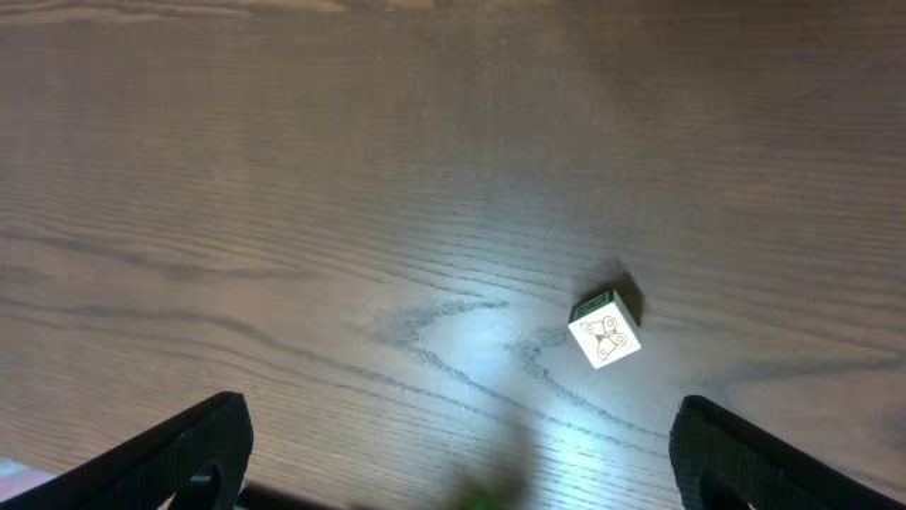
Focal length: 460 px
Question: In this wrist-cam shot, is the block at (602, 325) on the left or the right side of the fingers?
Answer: Confirmed: right.

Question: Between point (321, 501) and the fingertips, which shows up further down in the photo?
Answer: In the photo, point (321, 501) appears further down.

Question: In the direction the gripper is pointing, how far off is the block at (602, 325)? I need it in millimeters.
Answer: It's 143 mm.

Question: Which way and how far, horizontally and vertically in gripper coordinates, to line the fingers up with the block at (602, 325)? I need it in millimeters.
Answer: Move 82 mm to the right and 76 mm down.

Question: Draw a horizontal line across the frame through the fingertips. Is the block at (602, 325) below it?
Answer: No.

